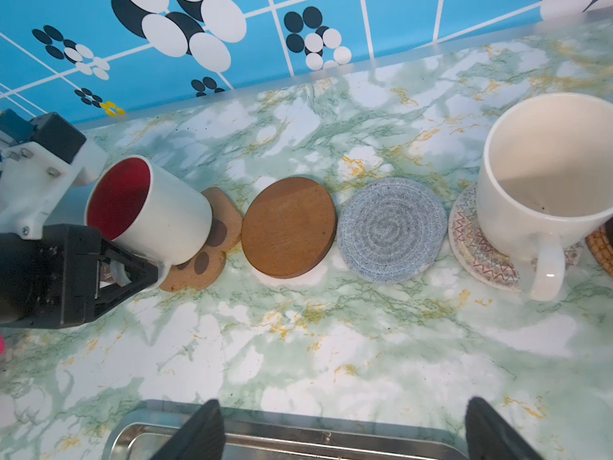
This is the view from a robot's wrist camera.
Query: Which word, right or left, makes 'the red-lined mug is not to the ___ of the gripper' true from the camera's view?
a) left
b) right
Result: b
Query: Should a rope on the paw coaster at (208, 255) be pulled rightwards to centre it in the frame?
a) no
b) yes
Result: b
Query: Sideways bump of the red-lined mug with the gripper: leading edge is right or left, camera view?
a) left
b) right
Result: a
